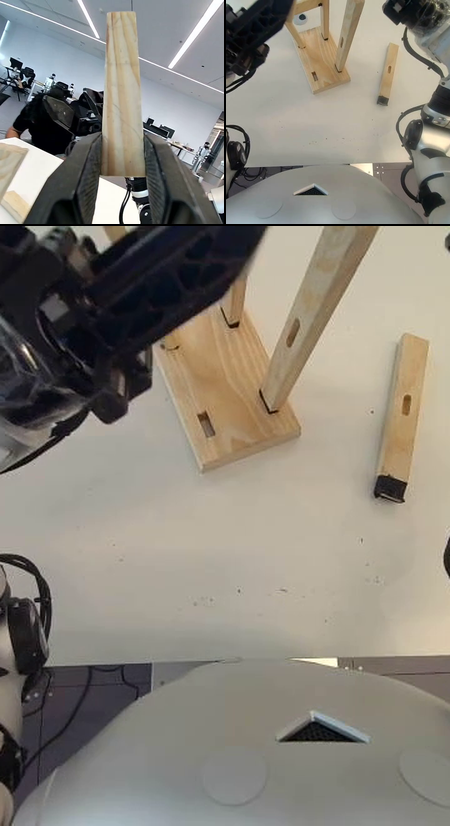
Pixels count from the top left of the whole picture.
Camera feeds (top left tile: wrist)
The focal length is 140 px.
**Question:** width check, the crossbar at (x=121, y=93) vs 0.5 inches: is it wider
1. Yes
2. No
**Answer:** 1.

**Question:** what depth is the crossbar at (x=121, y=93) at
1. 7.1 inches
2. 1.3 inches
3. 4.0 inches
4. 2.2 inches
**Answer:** 3.

